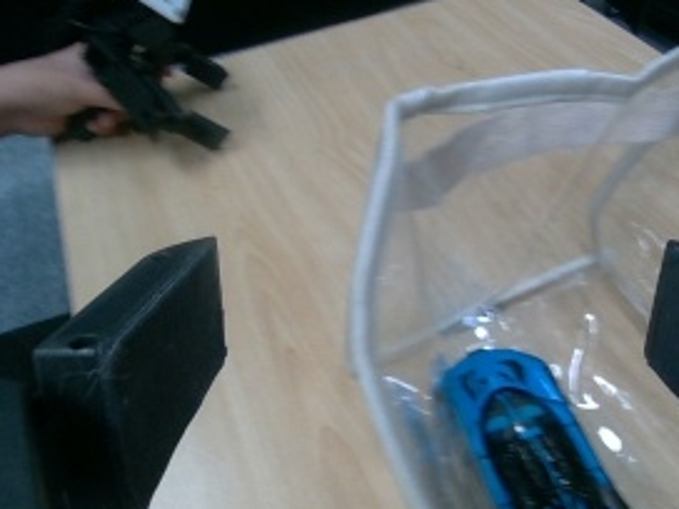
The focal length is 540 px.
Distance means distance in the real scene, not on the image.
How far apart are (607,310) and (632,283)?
1.29 inches

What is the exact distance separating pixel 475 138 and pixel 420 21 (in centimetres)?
47.0

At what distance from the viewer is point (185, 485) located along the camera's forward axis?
0.31 metres

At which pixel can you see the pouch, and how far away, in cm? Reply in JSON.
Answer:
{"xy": [550, 233], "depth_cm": 40.6}

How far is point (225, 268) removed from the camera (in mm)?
411

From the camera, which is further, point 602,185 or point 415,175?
point 602,185

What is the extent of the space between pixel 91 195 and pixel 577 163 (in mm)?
416

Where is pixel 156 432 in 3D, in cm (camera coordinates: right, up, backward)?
(-2.4, -2.4, -7.4)

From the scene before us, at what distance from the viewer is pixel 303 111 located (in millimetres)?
531

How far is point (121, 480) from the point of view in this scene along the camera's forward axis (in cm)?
6.7

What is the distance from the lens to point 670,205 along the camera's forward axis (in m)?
0.41

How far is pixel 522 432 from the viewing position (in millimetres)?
284

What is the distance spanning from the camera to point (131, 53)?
17.71 inches

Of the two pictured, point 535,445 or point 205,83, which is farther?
point 205,83

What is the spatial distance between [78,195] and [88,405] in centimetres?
45.7

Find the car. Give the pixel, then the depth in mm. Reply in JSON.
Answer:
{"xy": [532, 452], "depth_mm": 275}

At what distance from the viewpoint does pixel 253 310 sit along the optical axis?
383 millimetres

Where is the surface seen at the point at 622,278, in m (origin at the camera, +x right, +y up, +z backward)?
(0.202, -0.017, -0.372)

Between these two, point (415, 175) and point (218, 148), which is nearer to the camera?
point (415, 175)
